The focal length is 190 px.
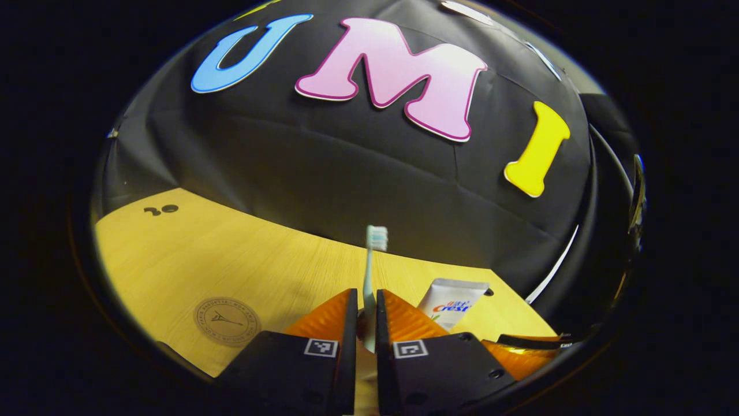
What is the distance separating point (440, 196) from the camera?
38.6 centimetres

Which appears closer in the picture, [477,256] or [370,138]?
[370,138]

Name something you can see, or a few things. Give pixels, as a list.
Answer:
- coaster (226, 321)
- toothbrush (369, 272)

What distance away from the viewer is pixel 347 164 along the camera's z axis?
350 millimetres

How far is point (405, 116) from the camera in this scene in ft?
0.992

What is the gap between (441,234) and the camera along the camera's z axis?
0.438 meters

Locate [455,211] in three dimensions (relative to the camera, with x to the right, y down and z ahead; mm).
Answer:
(206, -6, 406)

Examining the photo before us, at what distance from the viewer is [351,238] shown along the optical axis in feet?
1.482

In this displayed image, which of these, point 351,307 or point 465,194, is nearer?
point 351,307

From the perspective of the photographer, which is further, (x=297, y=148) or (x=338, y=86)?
(x=297, y=148)

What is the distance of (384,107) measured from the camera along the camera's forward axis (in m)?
0.293

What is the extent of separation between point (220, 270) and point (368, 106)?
419 millimetres

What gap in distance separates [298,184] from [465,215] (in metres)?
0.397

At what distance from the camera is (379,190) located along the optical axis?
0.381m

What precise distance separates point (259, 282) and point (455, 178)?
0.440 metres

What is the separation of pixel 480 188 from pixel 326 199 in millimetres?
356

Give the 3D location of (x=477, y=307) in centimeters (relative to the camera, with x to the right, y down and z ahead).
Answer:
(23.7, 23.2, 30.1)

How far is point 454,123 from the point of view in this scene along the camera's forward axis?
1.017 feet
